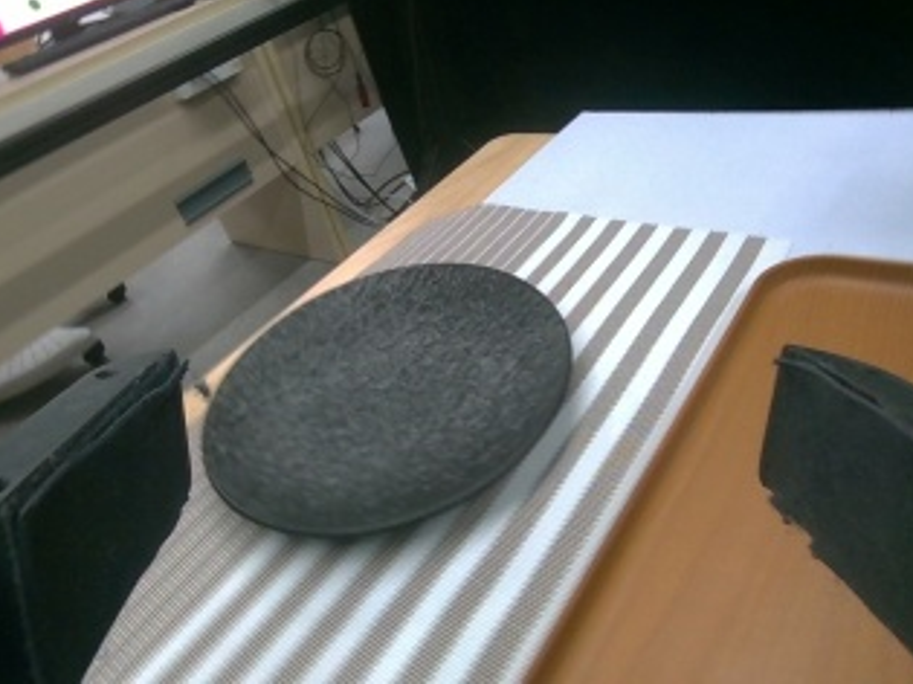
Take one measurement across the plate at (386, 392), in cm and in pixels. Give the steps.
True size ≈ 20.0 cm
Opposite edges: (209, 471), (567, 328)
Apparent size = √((567 - 209)² + (471 - 328)²) = 386 px
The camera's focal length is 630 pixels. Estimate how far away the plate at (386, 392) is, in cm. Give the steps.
Distance from the camera = focal length × true size / apparent size = 630 × 20.0 / 386 = 32.6 cm
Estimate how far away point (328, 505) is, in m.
0.289
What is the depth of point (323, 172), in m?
1.705
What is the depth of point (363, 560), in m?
0.282
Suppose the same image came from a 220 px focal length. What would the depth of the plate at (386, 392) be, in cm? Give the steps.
Distance from the camera = focal length × true size / apparent size = 220 × 20.0 / 386 = 11.4 cm
